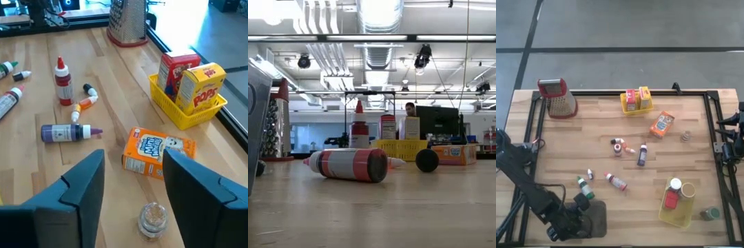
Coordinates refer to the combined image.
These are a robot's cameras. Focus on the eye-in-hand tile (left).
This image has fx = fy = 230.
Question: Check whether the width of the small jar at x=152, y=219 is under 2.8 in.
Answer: Yes

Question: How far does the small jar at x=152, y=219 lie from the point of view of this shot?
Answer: 0.301 m

